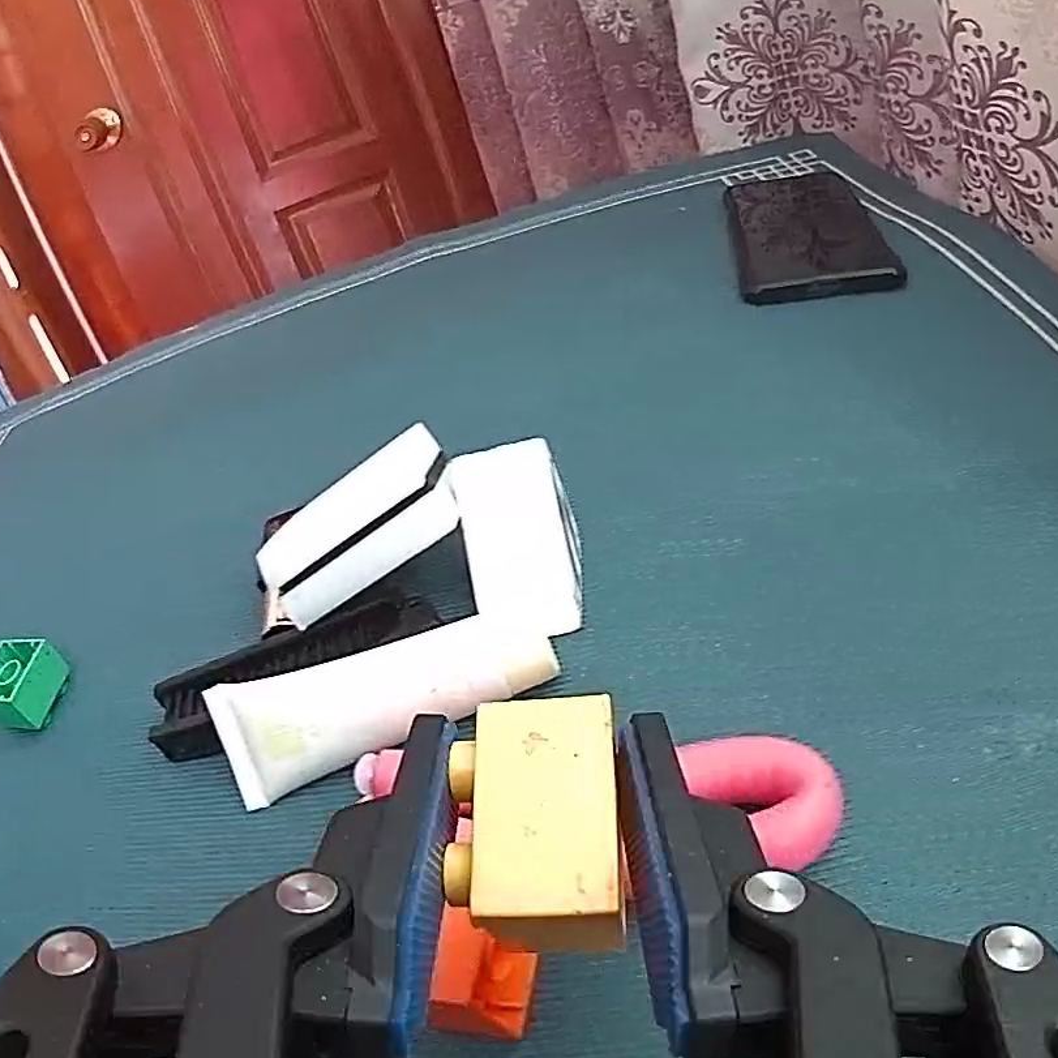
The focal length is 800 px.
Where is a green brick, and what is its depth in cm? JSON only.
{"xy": [24, 677], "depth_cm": 25.8}
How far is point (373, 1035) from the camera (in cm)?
6.2
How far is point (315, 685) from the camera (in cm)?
21.3
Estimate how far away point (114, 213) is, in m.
1.097
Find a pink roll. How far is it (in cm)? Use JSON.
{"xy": [785, 783], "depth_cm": 15.8}
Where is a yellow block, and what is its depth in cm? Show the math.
Pixel: (545, 855)
Opposite edges: (472, 823), (616, 823)
Apparent span = 616 - 472 = 144 px
Actual span ≈ 1.8 cm
Distance from the camera = focal length · actual span / apparent span = 800 · 1.8 / 144 = 10.0 cm
